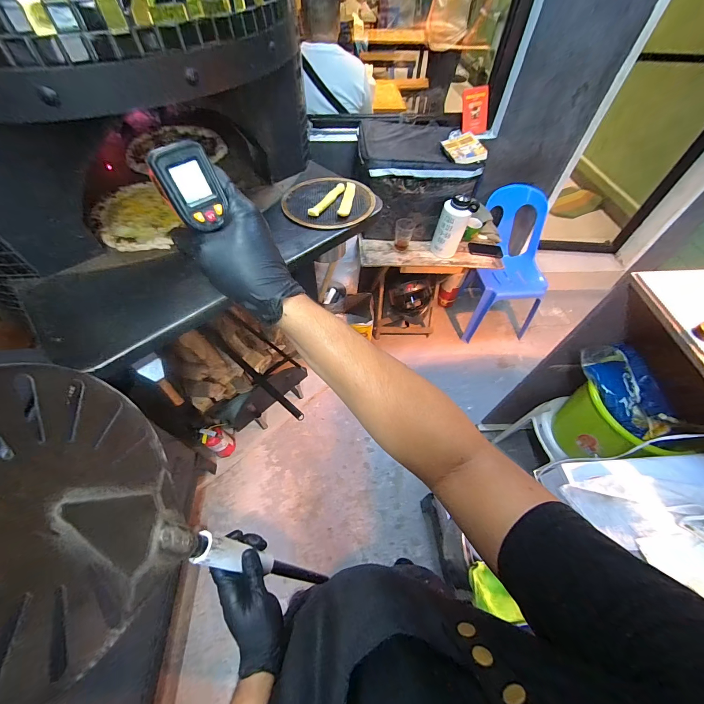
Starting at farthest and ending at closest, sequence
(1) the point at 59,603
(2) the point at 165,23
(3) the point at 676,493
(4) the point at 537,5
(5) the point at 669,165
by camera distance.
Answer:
(5) the point at 669,165, (4) the point at 537,5, (3) the point at 676,493, (2) the point at 165,23, (1) the point at 59,603

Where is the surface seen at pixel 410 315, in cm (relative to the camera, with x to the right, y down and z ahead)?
(36.3, -22.9, 189.9)

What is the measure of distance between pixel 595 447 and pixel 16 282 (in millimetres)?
1632

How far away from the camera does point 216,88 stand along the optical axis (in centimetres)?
47.7

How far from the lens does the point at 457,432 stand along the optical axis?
0.31 m

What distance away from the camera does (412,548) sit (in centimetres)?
136.1

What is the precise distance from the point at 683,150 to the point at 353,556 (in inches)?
110.44

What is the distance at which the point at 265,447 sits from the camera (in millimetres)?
1573

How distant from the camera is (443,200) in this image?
134.3 cm

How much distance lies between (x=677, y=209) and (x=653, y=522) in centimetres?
213.3

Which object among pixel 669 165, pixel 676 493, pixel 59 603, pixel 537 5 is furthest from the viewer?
pixel 669 165

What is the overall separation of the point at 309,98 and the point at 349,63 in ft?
0.83

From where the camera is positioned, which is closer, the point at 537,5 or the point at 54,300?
the point at 54,300

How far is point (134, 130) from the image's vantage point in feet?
3.34

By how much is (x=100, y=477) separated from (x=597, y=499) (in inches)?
35.88

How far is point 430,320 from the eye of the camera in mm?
2016

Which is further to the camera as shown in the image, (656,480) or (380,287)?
(380,287)

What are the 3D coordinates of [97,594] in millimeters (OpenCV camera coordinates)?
(-198, 189, 238)

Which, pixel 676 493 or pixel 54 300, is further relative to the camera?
pixel 676 493

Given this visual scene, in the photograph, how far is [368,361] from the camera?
303mm

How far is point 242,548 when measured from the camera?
0.40m

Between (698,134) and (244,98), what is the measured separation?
239.2cm

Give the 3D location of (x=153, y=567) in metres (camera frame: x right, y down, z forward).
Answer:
(-0.188, 0.205, 0.290)
